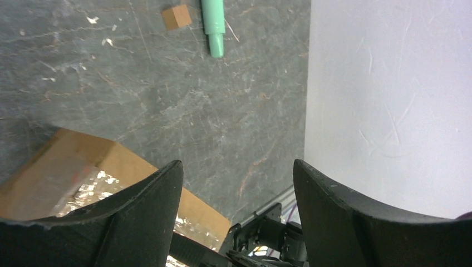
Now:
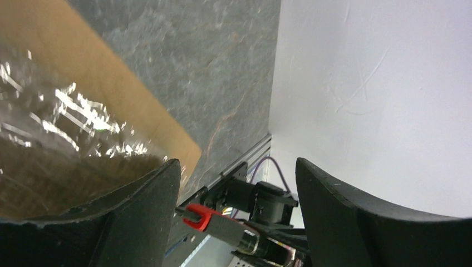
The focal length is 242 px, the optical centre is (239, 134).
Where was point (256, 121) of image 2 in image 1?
[289, 165]
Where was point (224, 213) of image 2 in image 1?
[258, 251]
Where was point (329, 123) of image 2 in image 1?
[364, 166]
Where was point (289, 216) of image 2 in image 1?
hidden
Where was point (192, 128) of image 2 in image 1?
[225, 172]
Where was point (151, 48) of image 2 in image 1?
[192, 115]
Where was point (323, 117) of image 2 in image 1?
[357, 160]
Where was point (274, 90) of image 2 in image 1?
[308, 135]
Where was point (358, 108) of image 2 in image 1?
[392, 151]
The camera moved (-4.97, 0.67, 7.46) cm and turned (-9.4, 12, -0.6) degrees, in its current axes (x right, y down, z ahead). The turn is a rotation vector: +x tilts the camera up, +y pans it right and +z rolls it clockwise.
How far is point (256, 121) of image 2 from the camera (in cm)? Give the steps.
In image 1: (289, 165)
Lens distortion: small
With the camera's turn undone = (289, 165) rotated by (9.4, -12, 0.6) degrees = (237, 125)
Shift in x = 237 - 256 = -19 px
Pixels from centre = 237 - 239 = -2 px
Depth = (focal length * move right - pixels from centre * move ahead) / shift = (242 * (-4.97) - (-2) * 7.46) / (-19) = (-1202.74 - (-14.92)) / (-19) = -1187.82 / (-19) = 62.5 cm
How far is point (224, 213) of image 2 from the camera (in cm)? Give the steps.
In image 1: (258, 251)
Lens distortion: small
With the camera's turn undone = (258, 251) rotated by (9.4, -12, 0.6) degrees = (206, 206)
Shift in x = 206 - 224 = -18 px
Pixels from centre = 206 - 239 = -33 px
Depth = (focal length * move right - pixels from centre * move ahead) / shift = (242 * (-4.97) - (-33) * 7.46) / (-18) = (-1202.74 - (-246.18)) / (-18) = -956.56 / (-18) = 53.1 cm
